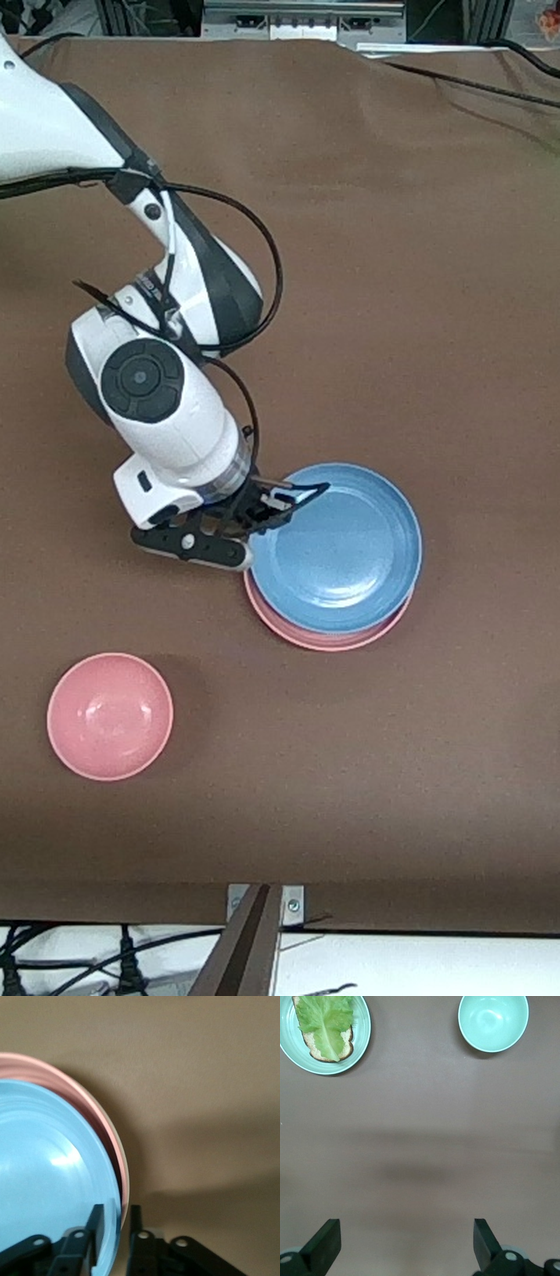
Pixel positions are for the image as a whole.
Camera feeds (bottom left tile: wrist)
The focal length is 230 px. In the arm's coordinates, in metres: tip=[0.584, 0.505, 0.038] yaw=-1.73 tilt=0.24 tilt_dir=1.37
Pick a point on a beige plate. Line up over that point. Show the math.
Beige plate: pixel (125, 1177)
Going straight down, the gripper lands at: (118, 1217)
Offset right in the picture ~ 0.003 m
Offset up in the picture ~ 0.029 m
Picture right, in the arm's axes = (cos(yaw), sin(yaw)) = (cos(-1.73), sin(-1.73)) = (-0.159, -0.987)
Picture up, in the arm's axes = (-sin(yaw), cos(yaw)) = (0.987, -0.159)
Move = offset right * picture right + offset up * picture up = 0.003 * (-0.159, -0.987) + 0.029 * (0.987, -0.159) = (0.028, -0.008) m
New position = tip + move = (0.584, 0.505) + (0.028, -0.008) = (0.612, 0.497) m
Distance to move = sqrt(0.028**2 + (-0.008)**2) = 0.029 m
Lined up to begin with (within 0.02 m)? 0.029 >= 0.02, so no
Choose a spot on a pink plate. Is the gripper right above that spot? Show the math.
Pink plate: pixel (32, 1066)
Going straight down, the gripper lands at: (118, 1217)
Offset right in the picture ~ -0.070 m
Offset up in the picture ~ 0.114 m
Picture right, in the arm's axes = (cos(yaw), sin(yaw)) = (cos(-1.73), sin(-1.73)) = (-0.159, -0.987)
Picture up, in the arm's axes = (-sin(yaw), cos(yaw)) = (0.987, -0.159)
Move = offset right * picture right + offset up * picture up = -0.070 * (-0.159, -0.987) + 0.114 * (0.987, -0.159) = (0.124, 0.051) m
New position = tip + move = (0.584, 0.505) + (0.124, 0.051) = (0.708, 0.556) m
Distance to move = sqrt(0.124**2 + 0.051**2) = 0.134 m
Lined up (within 0.02 m)? 0.134 >= 0.02, so no
